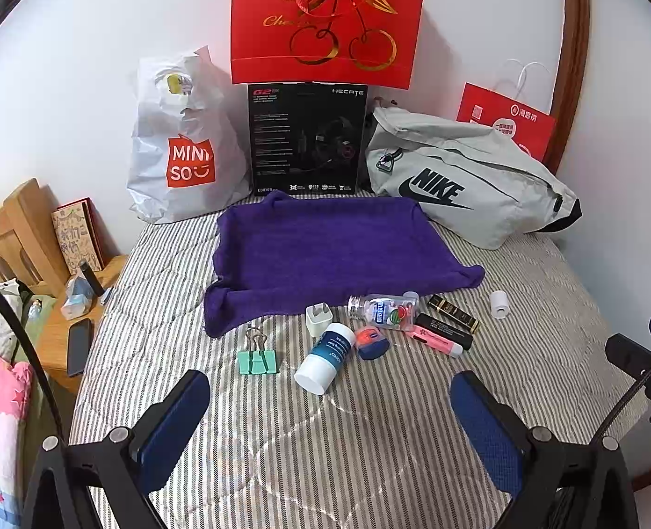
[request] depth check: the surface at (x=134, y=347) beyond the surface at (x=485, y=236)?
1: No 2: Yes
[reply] 1
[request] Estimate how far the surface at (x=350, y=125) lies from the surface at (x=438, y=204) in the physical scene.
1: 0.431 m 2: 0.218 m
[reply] 2
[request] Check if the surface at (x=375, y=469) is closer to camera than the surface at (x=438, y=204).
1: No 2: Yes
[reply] 2
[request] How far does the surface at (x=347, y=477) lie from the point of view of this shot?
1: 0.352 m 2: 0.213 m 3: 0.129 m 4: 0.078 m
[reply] 2
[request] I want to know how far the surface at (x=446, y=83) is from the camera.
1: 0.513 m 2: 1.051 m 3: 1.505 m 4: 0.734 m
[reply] 1
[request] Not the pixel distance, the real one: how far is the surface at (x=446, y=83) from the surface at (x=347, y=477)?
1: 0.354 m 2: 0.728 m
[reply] 2
